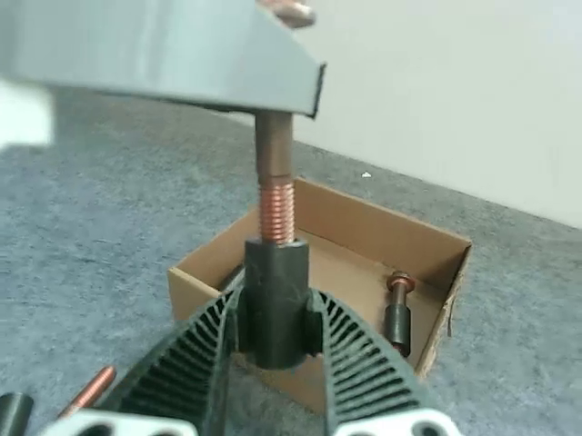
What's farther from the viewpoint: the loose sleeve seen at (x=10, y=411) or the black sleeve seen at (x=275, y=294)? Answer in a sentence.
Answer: Comparing the black sleeve seen at (x=275, y=294) and the loose sleeve seen at (x=10, y=411), the more distant object is the loose sleeve.
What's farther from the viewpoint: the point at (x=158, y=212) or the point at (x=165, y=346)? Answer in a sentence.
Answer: Comparing the point at (x=165, y=346) and the point at (x=158, y=212), the more distant object is the point at (x=158, y=212).
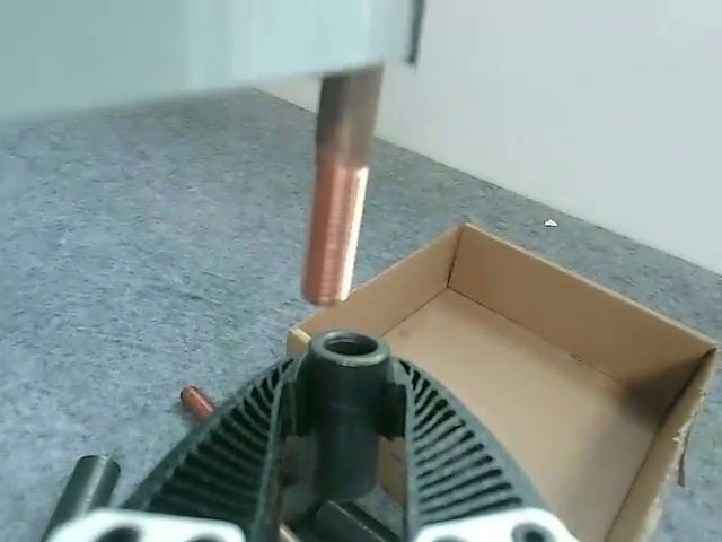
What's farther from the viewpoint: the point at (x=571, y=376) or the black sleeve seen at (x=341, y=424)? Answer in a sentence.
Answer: Comparing the black sleeve seen at (x=341, y=424) and the point at (x=571, y=376), the more distant object is the point at (x=571, y=376).
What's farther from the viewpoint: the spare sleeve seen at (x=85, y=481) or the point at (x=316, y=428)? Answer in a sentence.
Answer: Comparing the point at (x=316, y=428) and the spare sleeve seen at (x=85, y=481), the more distant object is the spare sleeve seen at (x=85, y=481).
